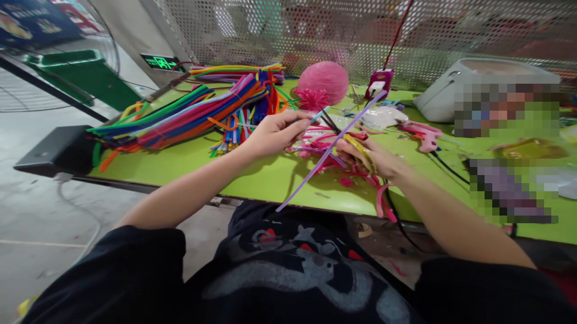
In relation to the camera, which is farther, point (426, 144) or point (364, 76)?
point (364, 76)

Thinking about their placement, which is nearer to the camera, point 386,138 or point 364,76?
point 386,138

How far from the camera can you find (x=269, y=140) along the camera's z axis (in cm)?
20.3

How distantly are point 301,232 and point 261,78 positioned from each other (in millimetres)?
585

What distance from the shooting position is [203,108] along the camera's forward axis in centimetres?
31.3

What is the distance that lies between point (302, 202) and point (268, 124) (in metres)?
0.184

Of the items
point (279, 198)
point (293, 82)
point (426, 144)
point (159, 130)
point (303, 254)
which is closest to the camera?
point (303, 254)

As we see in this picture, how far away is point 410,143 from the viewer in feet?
1.199

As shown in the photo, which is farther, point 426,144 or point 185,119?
point 426,144

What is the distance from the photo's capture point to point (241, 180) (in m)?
0.277

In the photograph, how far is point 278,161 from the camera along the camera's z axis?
12.02 inches

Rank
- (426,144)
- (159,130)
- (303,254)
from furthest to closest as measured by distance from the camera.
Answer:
(426,144) > (159,130) > (303,254)

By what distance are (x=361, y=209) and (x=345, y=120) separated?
1.027 ft

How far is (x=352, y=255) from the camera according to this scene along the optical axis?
27.2cm

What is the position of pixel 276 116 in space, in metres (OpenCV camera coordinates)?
(-0.022, -0.090, 0.205)

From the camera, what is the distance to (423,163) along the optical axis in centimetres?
33.1

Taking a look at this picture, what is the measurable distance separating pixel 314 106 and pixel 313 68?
0.437ft

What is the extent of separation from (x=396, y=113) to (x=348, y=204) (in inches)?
14.72

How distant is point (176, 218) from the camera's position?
205mm

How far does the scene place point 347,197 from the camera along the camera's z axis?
26.2cm

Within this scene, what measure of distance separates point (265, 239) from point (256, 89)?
42.9 centimetres

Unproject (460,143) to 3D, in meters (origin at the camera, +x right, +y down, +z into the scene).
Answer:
(0.454, -0.068, 0.380)

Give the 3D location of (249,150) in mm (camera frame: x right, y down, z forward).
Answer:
(-61, -24, 207)
